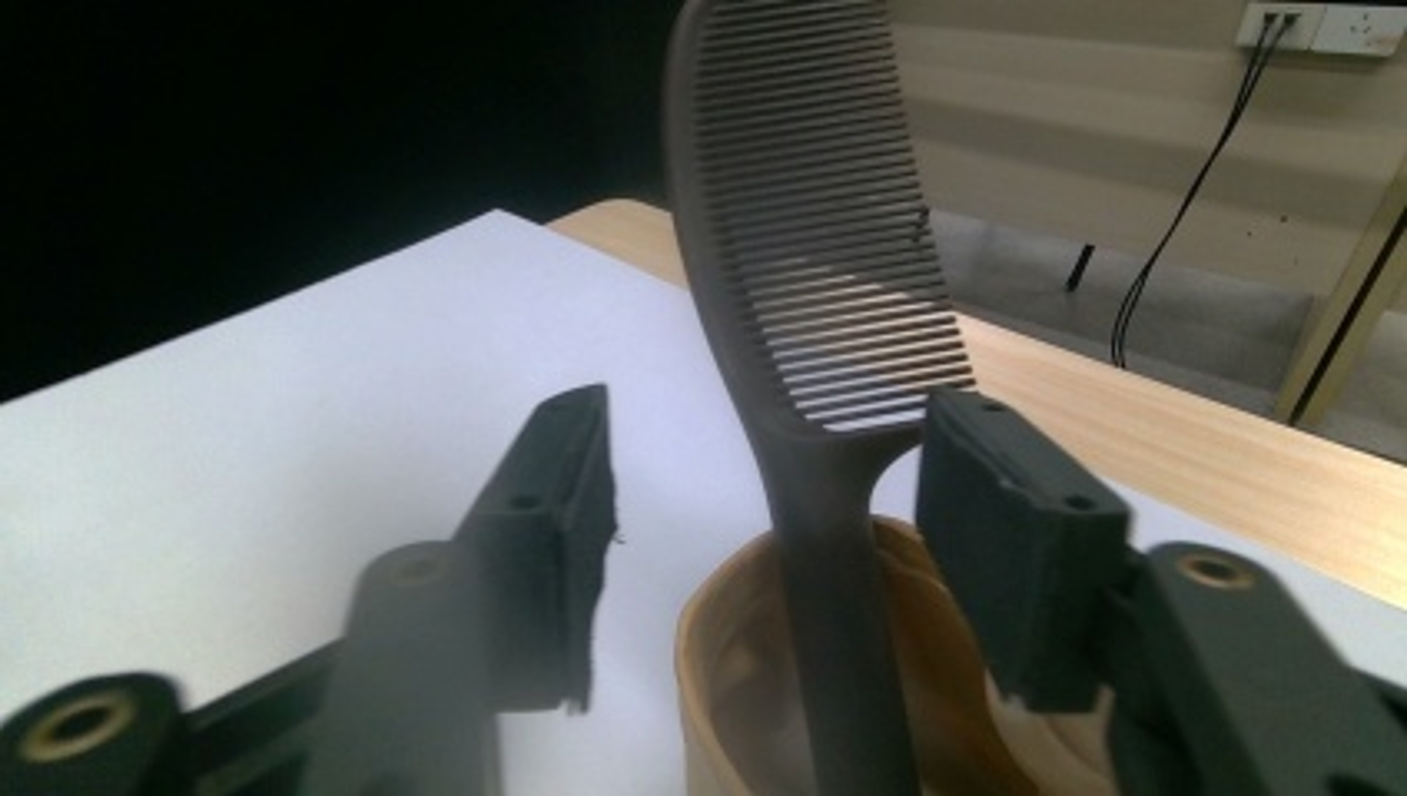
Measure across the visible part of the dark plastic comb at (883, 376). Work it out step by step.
Actual size ≈ 3.9 cm
Edge pixels: (740, 411), (963, 358)
Apparent size = √((963 − 740)² + (411 − 358)²) = 229 px
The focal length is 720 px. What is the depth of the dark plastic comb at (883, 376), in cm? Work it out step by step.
Depth = focal length × actual size / apparent size = 720 × 3.9 / 229 = 12.3 cm
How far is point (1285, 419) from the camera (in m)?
1.259
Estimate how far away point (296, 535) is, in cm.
26.3
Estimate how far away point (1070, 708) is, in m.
0.075
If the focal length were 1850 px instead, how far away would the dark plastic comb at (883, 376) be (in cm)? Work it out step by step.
Depth = focal length × actual size / apparent size = 1850 × 3.9 / 229 = 31.5 cm
